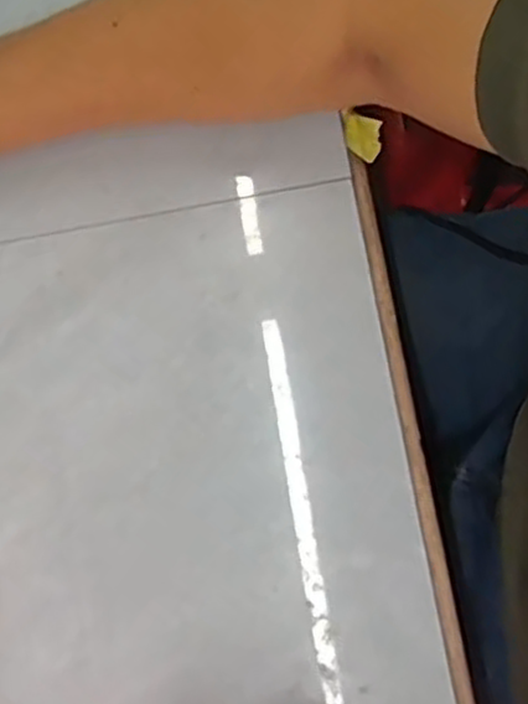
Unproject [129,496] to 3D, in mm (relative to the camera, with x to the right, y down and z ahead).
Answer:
(-72, 74, 493)

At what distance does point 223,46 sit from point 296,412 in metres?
0.204

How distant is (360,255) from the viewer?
1.569 feet

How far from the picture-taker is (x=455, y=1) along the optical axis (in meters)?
0.328

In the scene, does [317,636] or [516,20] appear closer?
[516,20]

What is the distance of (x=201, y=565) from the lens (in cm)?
48.8

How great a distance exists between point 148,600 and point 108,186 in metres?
0.226

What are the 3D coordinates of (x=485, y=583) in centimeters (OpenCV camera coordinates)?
(15.5, 15.4, 61.2)

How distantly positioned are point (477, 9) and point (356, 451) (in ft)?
0.826

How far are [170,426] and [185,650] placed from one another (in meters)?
0.114

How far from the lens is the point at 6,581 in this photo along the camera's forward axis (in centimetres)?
49.3

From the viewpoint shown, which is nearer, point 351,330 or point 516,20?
point 516,20

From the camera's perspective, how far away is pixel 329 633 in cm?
47.9

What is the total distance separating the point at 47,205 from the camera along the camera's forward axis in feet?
1.615

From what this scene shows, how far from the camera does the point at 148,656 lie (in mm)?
488

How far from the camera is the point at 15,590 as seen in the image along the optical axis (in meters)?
0.493

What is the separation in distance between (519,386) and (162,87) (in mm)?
319

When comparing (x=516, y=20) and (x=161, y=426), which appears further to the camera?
(x=161, y=426)

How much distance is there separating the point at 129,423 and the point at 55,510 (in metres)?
0.059

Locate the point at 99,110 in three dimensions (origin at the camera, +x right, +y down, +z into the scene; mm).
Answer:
(-85, -126, 429)

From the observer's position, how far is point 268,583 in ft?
1.589
